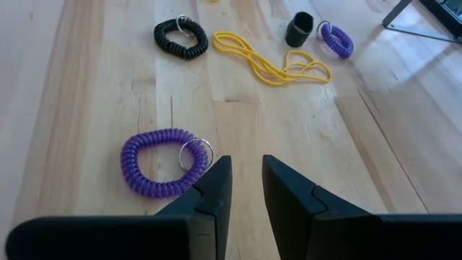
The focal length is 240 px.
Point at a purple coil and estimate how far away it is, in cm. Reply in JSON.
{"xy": [339, 42], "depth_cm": 31.6}
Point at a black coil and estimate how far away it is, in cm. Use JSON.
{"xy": [170, 47], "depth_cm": 20.9}
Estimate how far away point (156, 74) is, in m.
0.20
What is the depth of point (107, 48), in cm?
19.6
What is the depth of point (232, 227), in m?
0.15
